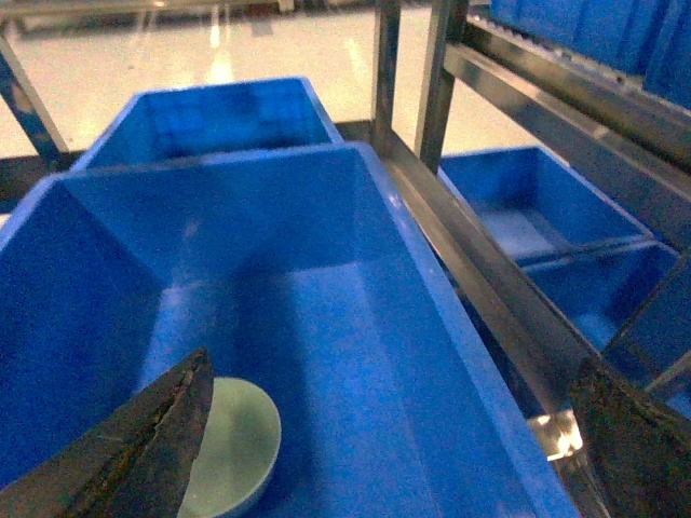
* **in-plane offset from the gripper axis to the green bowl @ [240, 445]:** 11.5 centimeters left, 26.5 centimeters down
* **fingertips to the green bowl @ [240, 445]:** 33.8 centimeters
